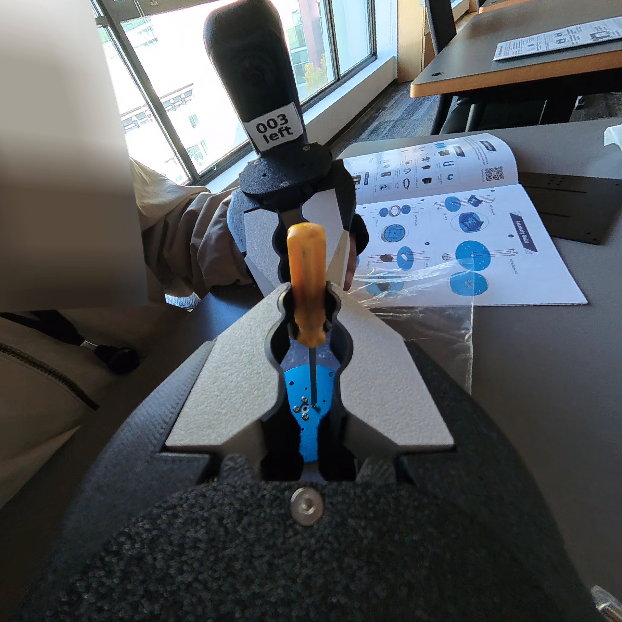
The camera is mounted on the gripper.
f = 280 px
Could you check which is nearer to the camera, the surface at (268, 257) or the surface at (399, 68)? Going with the surface at (268, 257).
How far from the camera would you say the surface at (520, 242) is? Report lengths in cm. Its depth is about 29.1 cm.
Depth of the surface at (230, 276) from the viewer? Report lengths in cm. The surface at (230, 276) sits about 35.1 cm away.
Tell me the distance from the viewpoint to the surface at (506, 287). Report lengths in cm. Close to 25.9 cm.
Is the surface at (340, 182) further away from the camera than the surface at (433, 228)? no
